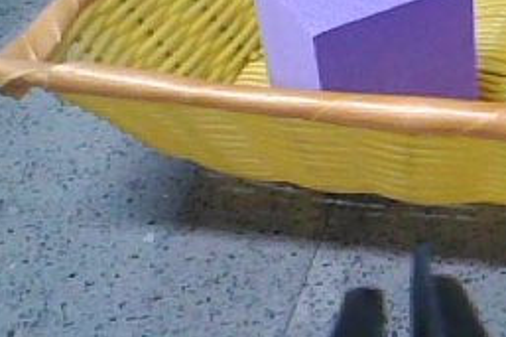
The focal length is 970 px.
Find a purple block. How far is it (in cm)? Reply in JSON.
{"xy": [365, 8], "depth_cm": 31.4}
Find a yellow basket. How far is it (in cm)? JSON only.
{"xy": [146, 42], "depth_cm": 36.6}
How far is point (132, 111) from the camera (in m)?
0.30
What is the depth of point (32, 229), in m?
0.35
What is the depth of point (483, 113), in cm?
26.9
